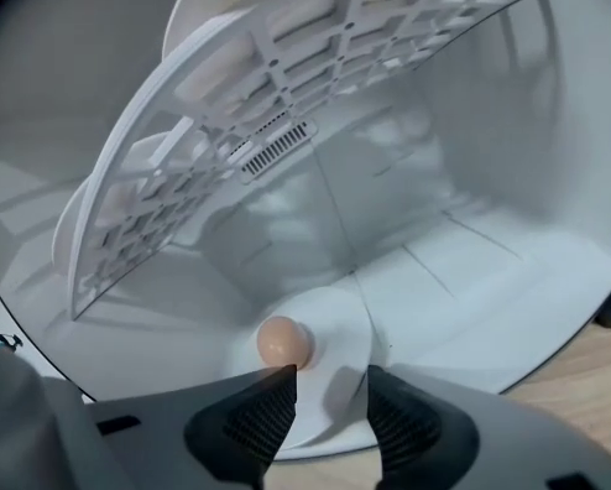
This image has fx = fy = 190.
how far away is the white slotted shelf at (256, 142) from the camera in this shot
About 15.8cm
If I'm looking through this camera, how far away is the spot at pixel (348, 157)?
About 20.4cm
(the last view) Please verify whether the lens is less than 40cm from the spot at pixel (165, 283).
Yes
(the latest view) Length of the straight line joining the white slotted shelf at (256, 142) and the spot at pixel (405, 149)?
About 16.1cm
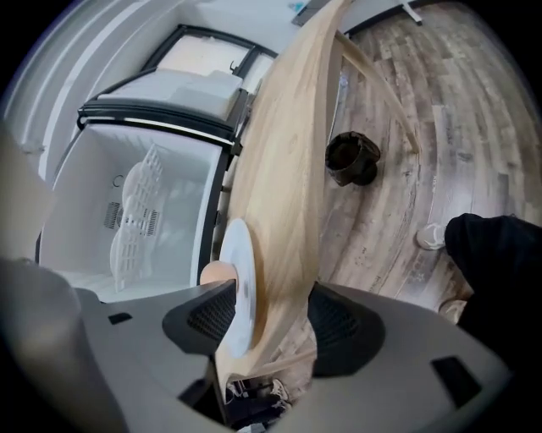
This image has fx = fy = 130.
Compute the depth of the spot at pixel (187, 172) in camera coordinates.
About 36.7cm
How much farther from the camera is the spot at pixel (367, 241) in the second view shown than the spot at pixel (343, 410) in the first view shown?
52.6cm
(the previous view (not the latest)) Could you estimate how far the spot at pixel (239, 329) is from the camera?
About 24.3cm
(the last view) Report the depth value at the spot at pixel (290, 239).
About 7.9cm
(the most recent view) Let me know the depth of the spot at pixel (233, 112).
About 28.5cm
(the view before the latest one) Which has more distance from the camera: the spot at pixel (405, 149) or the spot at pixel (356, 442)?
The spot at pixel (405, 149)
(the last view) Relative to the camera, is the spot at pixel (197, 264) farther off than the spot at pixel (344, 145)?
No
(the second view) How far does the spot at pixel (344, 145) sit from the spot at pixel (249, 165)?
About 68.6cm
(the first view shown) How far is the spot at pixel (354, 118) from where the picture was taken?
About 18.7cm
